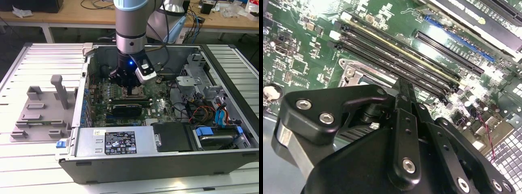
<question>As seen in the photo, which lies farther from the camera: point (374, 110) or point (307, 114)?
A: point (374, 110) B: point (307, 114)</question>
<answer>A</answer>
<question>Checking: how far is the socket at (357, 72) from my camera right now?
A: 27.6 inches B: 14.3 inches C: 7.4 inches D: 3.9 inches</question>
<answer>C</answer>
<question>Is point (352, 163) nearer than 5 inches to the camera or not?
A: Yes B: No</question>
<answer>A</answer>
<question>Range to point (395, 147)?
A: 2.7 inches B: 1.7 inches C: 4.5 inches</question>
<answer>A</answer>
